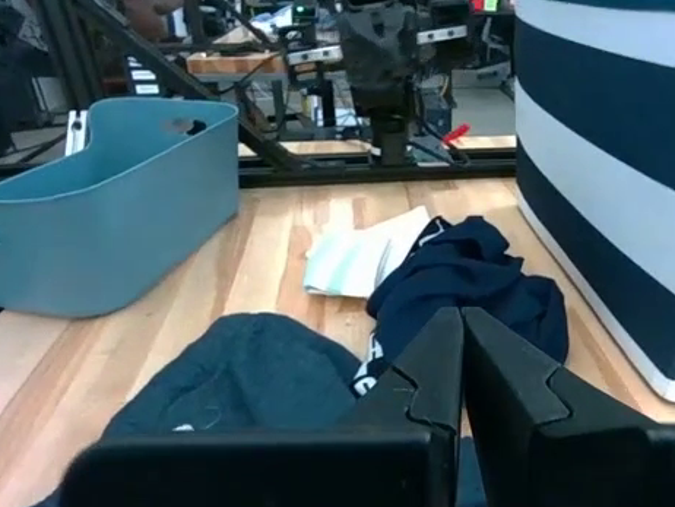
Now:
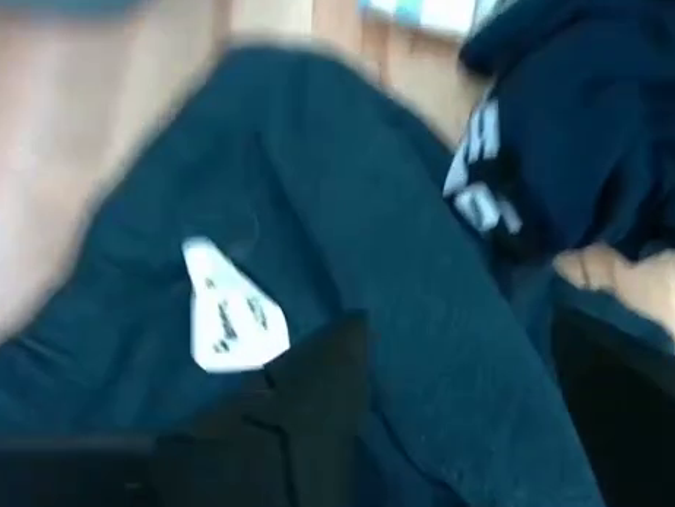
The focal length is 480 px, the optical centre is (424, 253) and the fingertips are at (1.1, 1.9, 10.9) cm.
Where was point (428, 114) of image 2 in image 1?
[348, 345]
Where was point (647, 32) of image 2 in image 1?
[458, 272]
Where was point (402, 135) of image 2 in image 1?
[324, 355]
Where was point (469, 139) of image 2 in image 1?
[368, 351]
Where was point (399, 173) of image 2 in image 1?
[319, 375]
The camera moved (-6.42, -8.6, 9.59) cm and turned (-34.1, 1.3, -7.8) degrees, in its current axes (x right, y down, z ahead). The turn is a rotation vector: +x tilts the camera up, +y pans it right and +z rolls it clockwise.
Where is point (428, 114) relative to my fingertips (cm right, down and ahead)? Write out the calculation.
In image 1: (348, 345)
Lens distortion: small
With the camera's turn undone = (348, 345) rotated by (34.1, -1.3, 7.8) degrees = (339, 34)
Parallax in x = 339 − 428 = -89 px
Pixels from centre = 339 − 424 = -85 px
Depth = (focal length × move right − pixels from centre × move ahead) ÷ parallax = (480 × (-6.42) − (-85) × 9.59) ÷ (-89) = (-3081.6 − (-815.15)) ÷ (-89) = -2266.45 ÷ (-89) = 25.5 cm
Right of the camera = (x − centre x) × depth ÷ focal length = (428 − 424) × 25.5 ÷ 480 = 0.2 cm
Down from the camera = (y − centre y) × depth ÷ focal length = (114 − 253) × 25.5 ÷ 480 = -7.4 cm
From the fingertips = (right, down, depth) − fingertips = (0.2, -7.4, 25.5) − (1.1, 1.9, 10.9) = (-0.9, -9.3, 14.6) cm
Would the fingertips close on that exact spot? no
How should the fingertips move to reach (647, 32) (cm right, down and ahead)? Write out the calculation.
In image 1: (458, 272)
Lens distortion: small
With the camera's turn undone = (458, 272) rotated by (34.1, -1.3, 7.8) degrees = (471, -39)
Parallax in x = 471 − 647 = -176 px
Pixels from centre = 471 − 424 = 47 px
Depth = (focal length × move right − pixels from centre × move ahead) ÷ parallax = (480 × (-6.42) − 47 × 9.59) ÷ (-176) = (-3081.6 − 450.73) ÷ (-176) = -3532.33 ÷ (-176) = 20.1 cm
Right of the camera ≈ 9.5 cm
Down from the camera ≈ -9.4 cm
From the fingertips = (right, down, depth) − fingertips = (9.5, -9.4, 20.1) − (1.1, 1.9, 10.9) = (8.4, -11.3, 9.2) cm
Would the fingertips close on that exact spot? no
